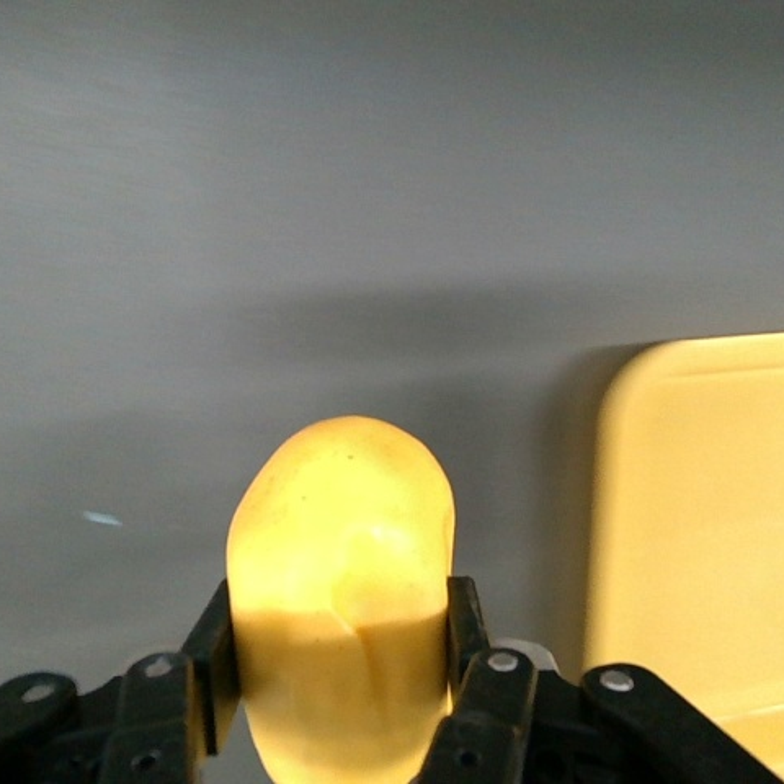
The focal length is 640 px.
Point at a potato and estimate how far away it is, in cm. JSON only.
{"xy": [337, 539], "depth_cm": 13.0}
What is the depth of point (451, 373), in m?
0.29
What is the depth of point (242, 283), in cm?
26.3
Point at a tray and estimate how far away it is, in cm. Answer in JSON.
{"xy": [752, 539], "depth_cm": 34.2}
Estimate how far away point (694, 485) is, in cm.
32.6
